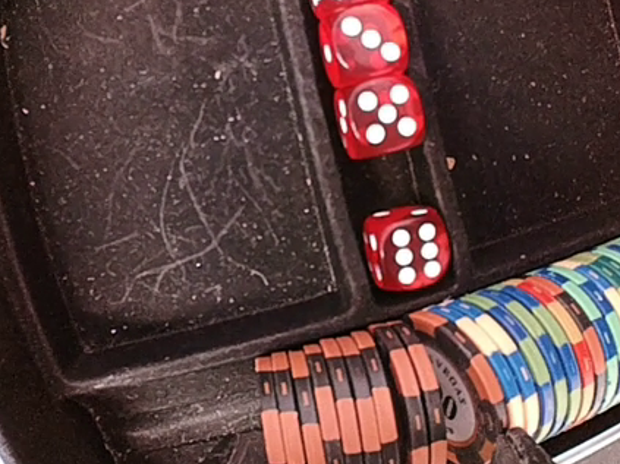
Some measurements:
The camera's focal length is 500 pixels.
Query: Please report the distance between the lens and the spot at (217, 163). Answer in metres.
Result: 0.111 m
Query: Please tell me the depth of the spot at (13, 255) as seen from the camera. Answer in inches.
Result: 3.8 in
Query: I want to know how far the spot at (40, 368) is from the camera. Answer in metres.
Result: 0.099 m
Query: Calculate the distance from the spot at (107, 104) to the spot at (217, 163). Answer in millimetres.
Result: 29 mm
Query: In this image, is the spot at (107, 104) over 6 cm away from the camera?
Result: Yes
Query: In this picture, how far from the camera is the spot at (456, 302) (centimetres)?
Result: 10.5 cm
